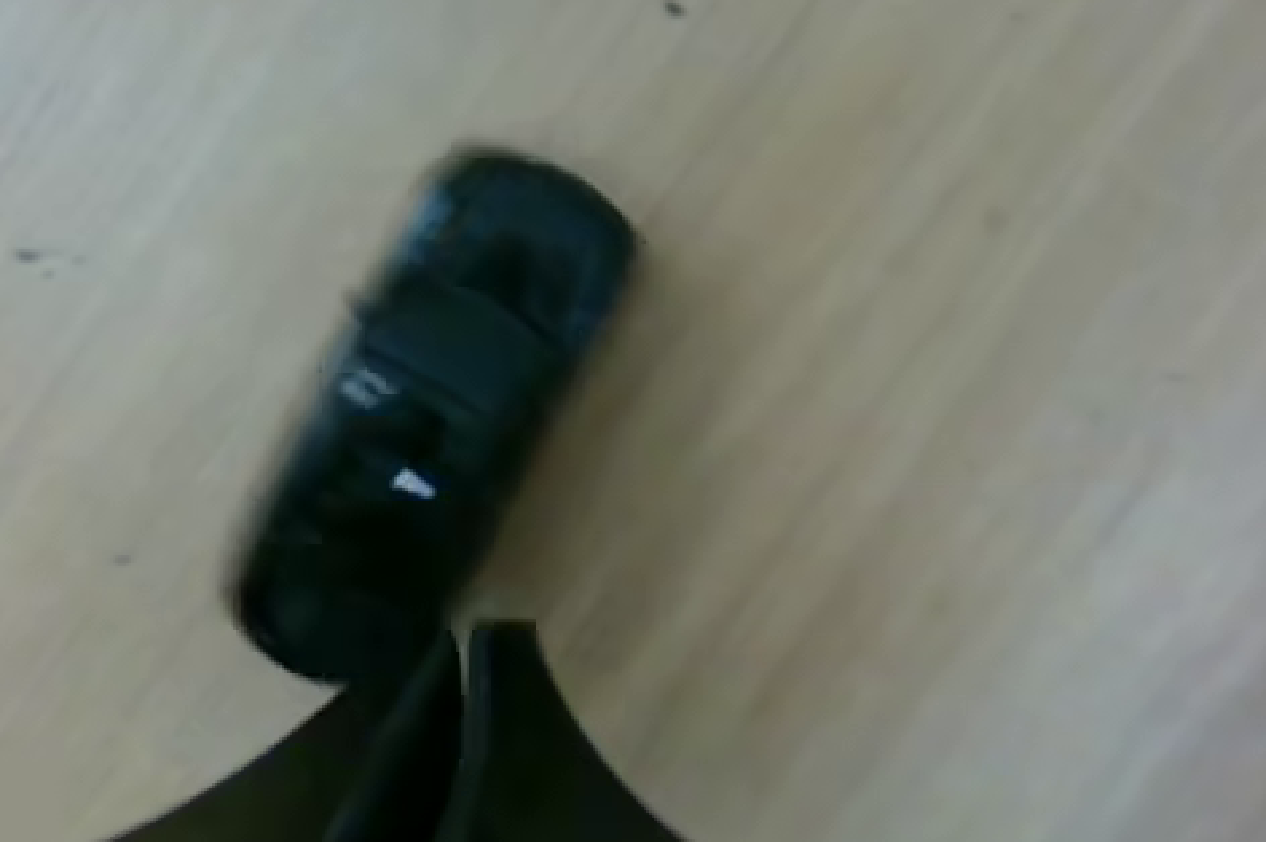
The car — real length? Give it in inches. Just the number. 2.7
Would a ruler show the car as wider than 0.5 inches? yes
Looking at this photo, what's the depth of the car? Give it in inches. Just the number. 4.8
